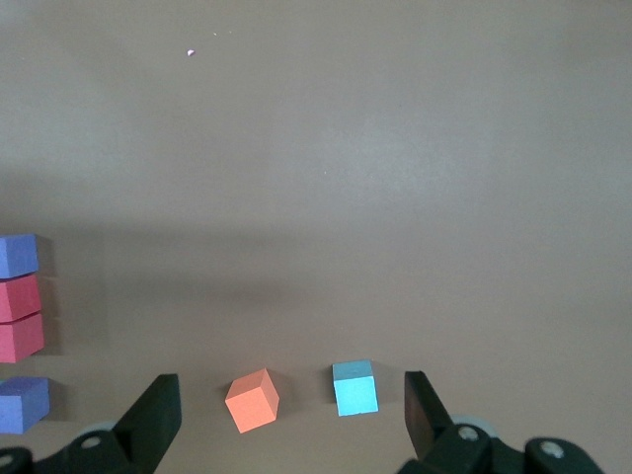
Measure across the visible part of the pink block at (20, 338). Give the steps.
Actual size ~ 5.8 cm
Edges: (19, 320), (22, 358)
Apparent size = sqrt((22 - 19)**2 + (358 - 320)**2) = 38 px
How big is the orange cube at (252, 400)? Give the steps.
Actual size ~ 7.7 cm
Edges: (242, 377), (263, 423)
Apparent size = sqrt((263 - 242)**2 + (423 - 377)**2) = 51 px
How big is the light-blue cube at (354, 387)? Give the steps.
Actual size ~ 7.6 cm
Edges: (351, 362), (358, 413)
Apparent size = sqrt((358 - 351)**2 + (413 - 362)**2) = 51 px
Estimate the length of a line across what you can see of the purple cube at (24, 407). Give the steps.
Actual size ~ 8.6 cm
Edges: (24, 377), (24, 432)
Apparent size = 432 - 377 = 55 px
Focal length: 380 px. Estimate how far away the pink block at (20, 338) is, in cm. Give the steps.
Depth = focal length * actual size / apparent size = 380 * 5.8 / 38 = 58.0 cm
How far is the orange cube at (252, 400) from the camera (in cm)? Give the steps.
Depth = focal length * actual size / apparent size = 380 * 7.7 / 51 = 57.4 cm
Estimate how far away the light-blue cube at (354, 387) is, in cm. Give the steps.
Depth = focal length * actual size / apparent size = 380 * 7.6 / 51 = 56.6 cm
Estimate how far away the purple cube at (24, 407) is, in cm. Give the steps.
Depth = focal length * actual size / apparent size = 380 * 8.6 / 55 = 59.4 cm
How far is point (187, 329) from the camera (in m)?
0.62
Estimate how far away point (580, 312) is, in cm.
61.5
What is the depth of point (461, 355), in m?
0.63
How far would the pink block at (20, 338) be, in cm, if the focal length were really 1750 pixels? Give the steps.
Depth = focal length * actual size / apparent size = 1750 * 5.8 / 38 = 267.1 cm
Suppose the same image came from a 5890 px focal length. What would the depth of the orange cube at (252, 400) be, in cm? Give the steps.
Depth = focal length * actual size / apparent size = 5890 * 7.7 / 51 = 889.3 cm
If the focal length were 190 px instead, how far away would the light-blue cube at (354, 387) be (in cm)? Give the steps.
Depth = focal length * actual size / apparent size = 190 * 7.6 / 51 = 28.3 cm
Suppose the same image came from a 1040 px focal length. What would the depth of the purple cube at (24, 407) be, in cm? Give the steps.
Depth = focal length * actual size / apparent size = 1040 * 8.6 / 55 = 162.6 cm
